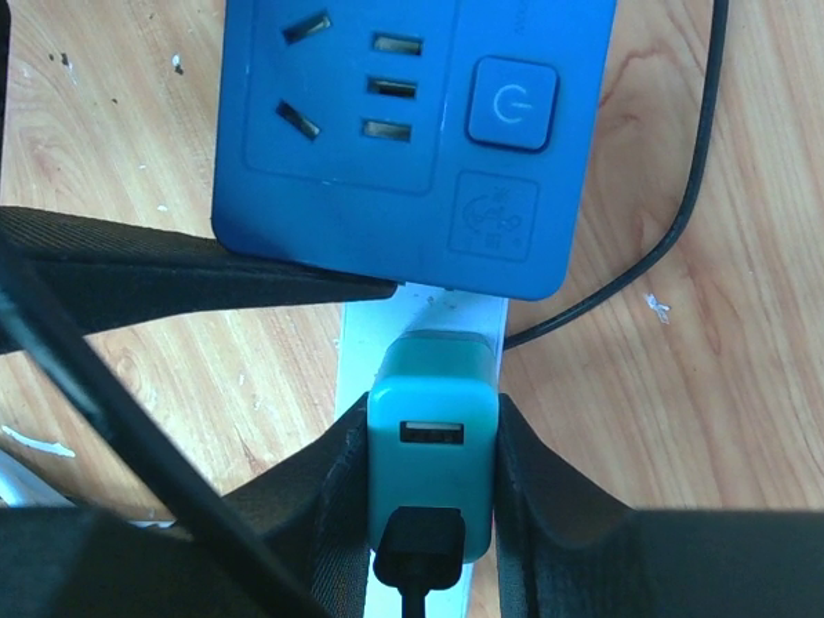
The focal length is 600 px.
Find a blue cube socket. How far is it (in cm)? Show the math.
Position in the image: (407, 109)
Opposite edges: (218, 125), (588, 151)
Apparent size = √((588 − 218)² + (151 − 125)²) = 371 px
Physical size ≈ 5.8 cm
Distance = focal length × physical size / apparent size = 600 × 5.8 / 371 = 9.4 cm
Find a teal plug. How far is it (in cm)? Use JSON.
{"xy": [435, 389], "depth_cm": 11.5}
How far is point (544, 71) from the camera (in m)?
0.087
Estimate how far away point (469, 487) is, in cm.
11.8
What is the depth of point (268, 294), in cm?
9.6
